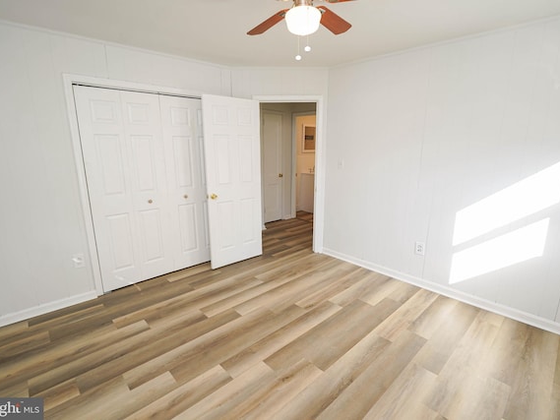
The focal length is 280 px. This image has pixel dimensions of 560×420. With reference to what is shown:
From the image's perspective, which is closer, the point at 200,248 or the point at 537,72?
the point at 537,72

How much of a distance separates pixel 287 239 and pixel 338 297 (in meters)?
1.89

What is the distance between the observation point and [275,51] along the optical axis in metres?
2.88

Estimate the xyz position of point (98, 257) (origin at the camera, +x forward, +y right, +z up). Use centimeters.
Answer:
(287, -180, -47)

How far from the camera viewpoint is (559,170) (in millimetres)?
2076

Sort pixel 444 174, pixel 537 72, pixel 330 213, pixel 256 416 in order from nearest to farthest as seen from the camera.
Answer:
pixel 256 416 < pixel 537 72 < pixel 444 174 < pixel 330 213

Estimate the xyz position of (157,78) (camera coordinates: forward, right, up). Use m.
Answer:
(2.98, -1.27, 1.38)

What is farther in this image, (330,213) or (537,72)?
(330,213)

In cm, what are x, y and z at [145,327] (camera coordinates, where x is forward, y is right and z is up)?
(239, -113, -98)

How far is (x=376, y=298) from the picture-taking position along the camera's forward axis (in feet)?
9.08

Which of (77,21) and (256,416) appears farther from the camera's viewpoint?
(77,21)

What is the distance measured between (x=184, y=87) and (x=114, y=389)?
285cm

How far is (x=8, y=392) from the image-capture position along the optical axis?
1.79 meters

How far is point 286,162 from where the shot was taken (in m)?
5.72

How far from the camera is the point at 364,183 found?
333 cm

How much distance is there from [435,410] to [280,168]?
15.1ft

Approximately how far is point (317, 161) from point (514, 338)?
2.68m

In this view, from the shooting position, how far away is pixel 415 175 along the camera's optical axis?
9.46 feet

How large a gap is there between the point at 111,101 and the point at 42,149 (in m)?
0.72

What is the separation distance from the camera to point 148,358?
80.1 inches

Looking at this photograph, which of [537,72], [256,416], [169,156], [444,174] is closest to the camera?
[256,416]

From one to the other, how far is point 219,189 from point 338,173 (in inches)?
59.5

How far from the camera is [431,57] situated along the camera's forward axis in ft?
8.60
